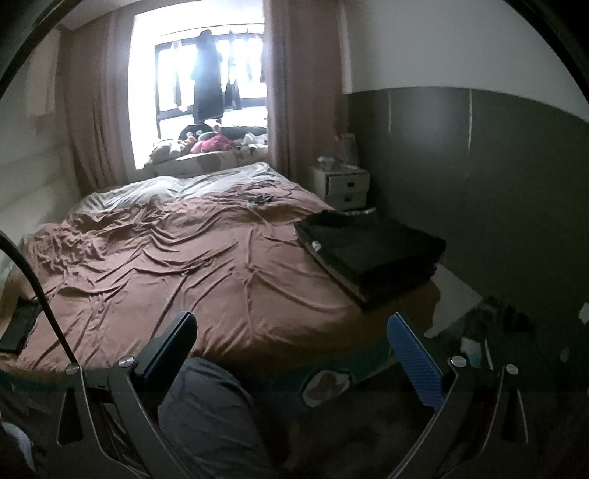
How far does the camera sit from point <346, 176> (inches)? 73.1 in
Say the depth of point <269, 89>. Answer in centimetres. 167.6 cm
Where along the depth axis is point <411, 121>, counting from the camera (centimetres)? 133.8 cm
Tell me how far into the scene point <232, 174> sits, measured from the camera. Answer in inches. 57.3 in
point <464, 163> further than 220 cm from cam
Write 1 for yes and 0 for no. 0
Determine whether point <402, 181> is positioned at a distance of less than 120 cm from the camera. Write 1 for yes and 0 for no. 0
